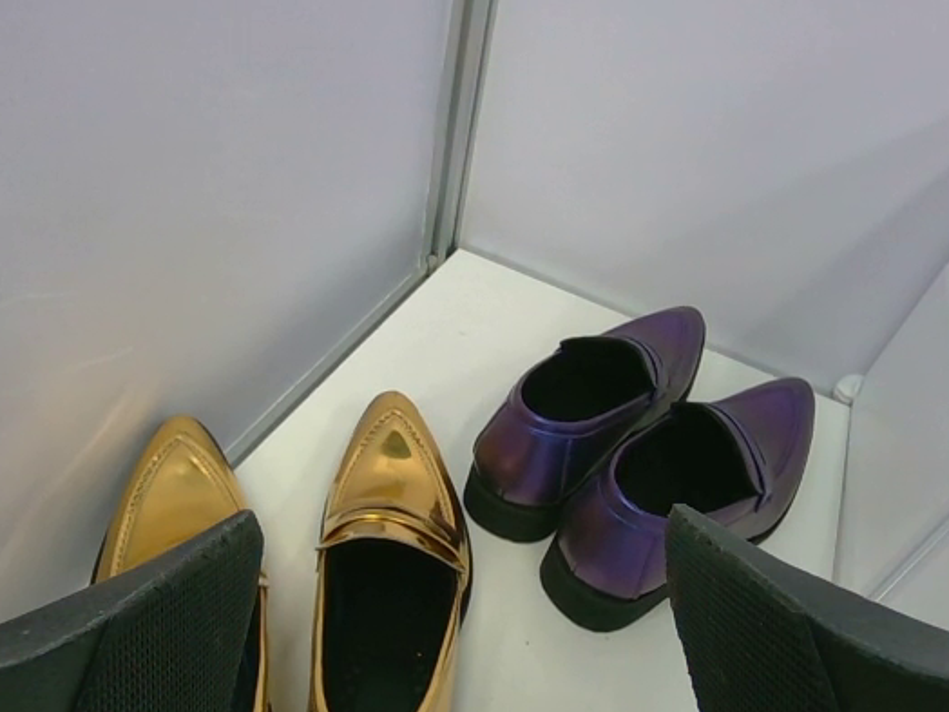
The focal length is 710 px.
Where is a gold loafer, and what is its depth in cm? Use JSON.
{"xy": [395, 548], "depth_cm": 38.3}
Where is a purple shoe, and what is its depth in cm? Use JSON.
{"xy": [605, 384], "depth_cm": 50.2}
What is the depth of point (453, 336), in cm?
64.0
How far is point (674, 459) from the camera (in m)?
0.482
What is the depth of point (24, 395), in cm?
36.2
